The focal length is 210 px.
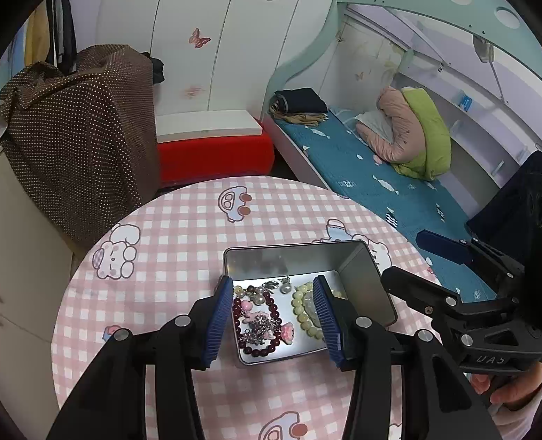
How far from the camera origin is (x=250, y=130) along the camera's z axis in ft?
3.83

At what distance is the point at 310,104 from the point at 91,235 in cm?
135.9

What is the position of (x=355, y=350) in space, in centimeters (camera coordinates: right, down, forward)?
(3.1, 4.8, 6.5)

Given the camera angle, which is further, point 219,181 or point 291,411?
point 219,181

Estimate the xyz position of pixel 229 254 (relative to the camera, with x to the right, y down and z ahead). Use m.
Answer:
(-0.035, 0.029, 0.178)

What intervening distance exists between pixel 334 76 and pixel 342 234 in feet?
5.09

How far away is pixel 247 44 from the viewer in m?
0.98

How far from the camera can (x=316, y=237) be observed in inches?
11.53

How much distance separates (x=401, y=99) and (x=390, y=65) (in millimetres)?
643

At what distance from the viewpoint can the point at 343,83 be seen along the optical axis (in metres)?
1.38

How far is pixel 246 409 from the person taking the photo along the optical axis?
138mm

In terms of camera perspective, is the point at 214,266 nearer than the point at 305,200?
Yes

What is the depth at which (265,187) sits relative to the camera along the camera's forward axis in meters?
0.34

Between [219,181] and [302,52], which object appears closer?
[219,181]

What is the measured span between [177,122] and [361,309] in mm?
1288

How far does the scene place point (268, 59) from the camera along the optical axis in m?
1.10

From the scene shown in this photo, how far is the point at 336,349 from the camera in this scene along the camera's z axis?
6.9 centimetres
